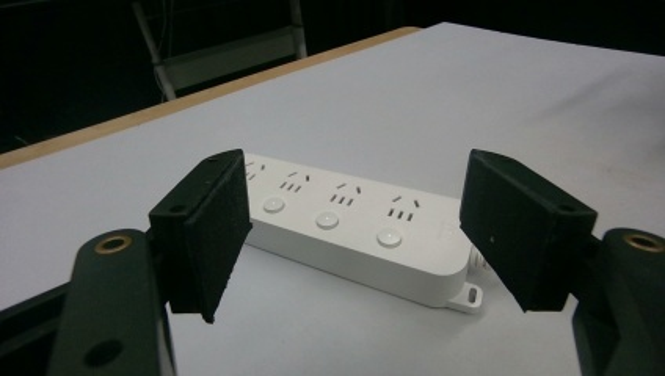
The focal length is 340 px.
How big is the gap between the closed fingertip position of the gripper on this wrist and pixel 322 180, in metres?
0.153

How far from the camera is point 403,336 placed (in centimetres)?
19.0

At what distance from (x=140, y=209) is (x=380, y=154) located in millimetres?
227

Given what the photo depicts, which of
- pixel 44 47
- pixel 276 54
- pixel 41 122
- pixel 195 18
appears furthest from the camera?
pixel 276 54

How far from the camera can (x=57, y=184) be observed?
34.8 cm

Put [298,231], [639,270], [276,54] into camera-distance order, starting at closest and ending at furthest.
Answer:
[639,270]
[298,231]
[276,54]

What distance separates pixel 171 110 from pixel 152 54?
1.277m

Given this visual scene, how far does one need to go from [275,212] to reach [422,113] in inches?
9.38

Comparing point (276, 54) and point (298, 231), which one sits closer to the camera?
point (298, 231)

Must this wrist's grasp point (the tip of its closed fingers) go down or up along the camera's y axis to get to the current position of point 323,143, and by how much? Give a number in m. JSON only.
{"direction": "up", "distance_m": 0.043}

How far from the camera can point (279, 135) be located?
385 millimetres

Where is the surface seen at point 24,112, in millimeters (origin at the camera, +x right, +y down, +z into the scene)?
(-1292, -320, 1416)

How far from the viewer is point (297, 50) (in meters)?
2.015

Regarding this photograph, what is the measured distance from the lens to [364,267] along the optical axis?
0.684 ft

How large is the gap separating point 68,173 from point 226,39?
1679mm

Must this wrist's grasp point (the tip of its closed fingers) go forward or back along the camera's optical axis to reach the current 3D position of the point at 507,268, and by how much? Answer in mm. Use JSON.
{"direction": "back", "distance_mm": 17}

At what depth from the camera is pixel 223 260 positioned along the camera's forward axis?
3.60 inches

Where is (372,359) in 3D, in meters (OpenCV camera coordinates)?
(0.021, 0.092, 0.181)

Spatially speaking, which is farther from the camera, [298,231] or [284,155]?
[284,155]

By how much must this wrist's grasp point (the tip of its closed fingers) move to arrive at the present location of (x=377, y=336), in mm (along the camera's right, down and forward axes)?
(20, 88, 84)

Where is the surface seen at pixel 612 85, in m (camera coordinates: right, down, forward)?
(0.340, -0.125, 0.411)

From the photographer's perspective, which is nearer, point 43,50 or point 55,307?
point 55,307

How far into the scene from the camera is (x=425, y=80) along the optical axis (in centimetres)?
47.4

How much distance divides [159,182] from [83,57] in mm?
1522

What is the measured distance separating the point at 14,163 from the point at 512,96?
24.22 inches

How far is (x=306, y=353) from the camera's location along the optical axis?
18.7 cm

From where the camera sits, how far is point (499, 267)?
94mm
